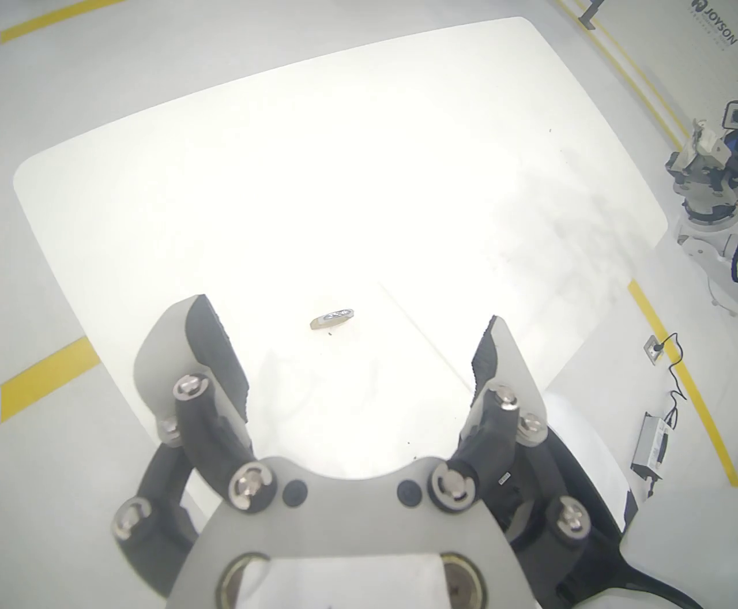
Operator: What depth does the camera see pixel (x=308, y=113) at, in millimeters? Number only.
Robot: 375
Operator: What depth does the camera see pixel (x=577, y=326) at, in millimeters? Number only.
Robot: 424
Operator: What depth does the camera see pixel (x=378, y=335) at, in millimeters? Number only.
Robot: 339
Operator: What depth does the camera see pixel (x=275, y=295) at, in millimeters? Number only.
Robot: 317
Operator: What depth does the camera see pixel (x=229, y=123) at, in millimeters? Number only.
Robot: 342
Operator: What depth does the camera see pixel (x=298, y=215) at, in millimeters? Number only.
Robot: 342
